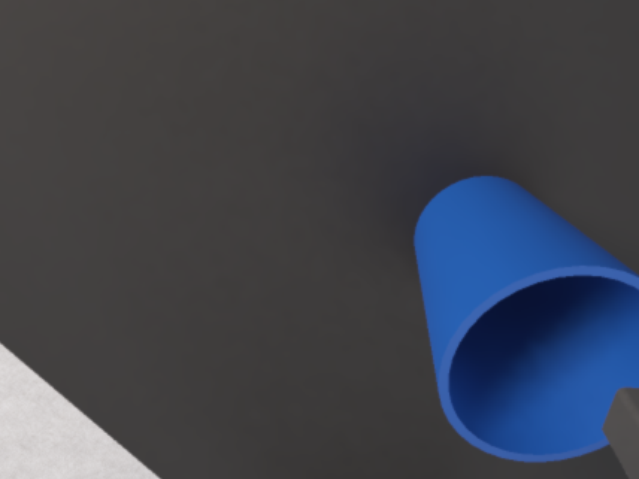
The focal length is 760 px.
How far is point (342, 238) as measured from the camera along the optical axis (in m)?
0.310

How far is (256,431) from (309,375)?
4.0 centimetres

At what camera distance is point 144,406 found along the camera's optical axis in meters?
0.341

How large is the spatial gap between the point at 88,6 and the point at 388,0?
0.104 metres

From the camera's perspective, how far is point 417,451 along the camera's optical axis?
368mm

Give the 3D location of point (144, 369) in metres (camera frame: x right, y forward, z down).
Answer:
(-0.077, 0.332, 0.057)

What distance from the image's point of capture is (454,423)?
0.792ft

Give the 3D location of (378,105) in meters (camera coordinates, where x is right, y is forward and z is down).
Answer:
(0.022, 0.286, -0.050)

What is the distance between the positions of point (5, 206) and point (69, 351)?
7.1 centimetres

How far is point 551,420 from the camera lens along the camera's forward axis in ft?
0.860

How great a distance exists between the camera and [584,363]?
0.272m

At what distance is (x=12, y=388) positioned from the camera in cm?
139.9

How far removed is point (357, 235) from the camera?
1.018ft

